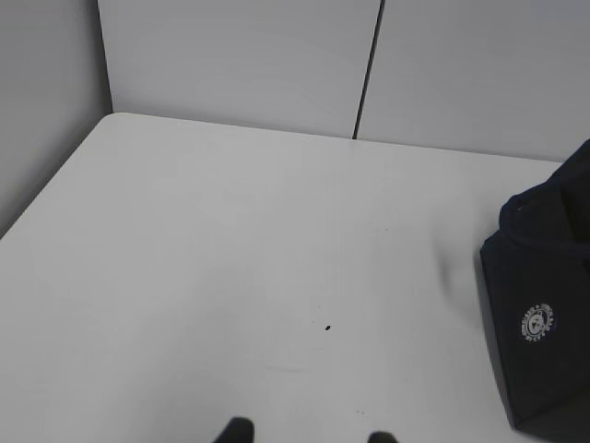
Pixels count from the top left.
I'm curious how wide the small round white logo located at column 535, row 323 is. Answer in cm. The small round white logo located at column 535, row 323: about 2.2 centimetres.
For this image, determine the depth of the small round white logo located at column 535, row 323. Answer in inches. The small round white logo located at column 535, row 323 sits about 13.2 inches away.
